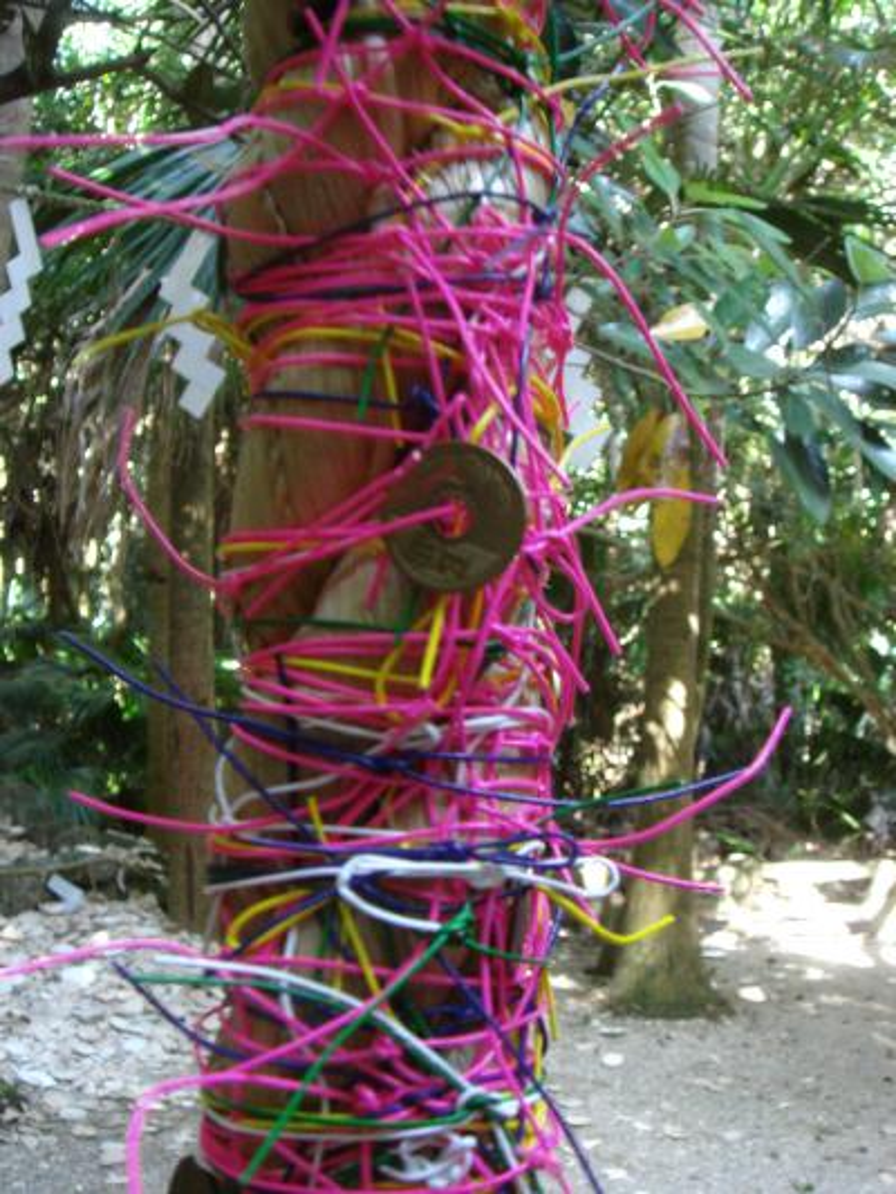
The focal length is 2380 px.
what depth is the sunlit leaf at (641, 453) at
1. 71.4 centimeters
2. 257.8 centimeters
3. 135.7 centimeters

3

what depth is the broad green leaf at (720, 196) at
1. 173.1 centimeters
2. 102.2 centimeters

1

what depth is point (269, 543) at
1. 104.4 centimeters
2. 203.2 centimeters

1

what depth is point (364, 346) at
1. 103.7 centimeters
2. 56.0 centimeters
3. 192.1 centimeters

1

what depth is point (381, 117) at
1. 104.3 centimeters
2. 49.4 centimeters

1

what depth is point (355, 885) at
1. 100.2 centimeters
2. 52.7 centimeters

1

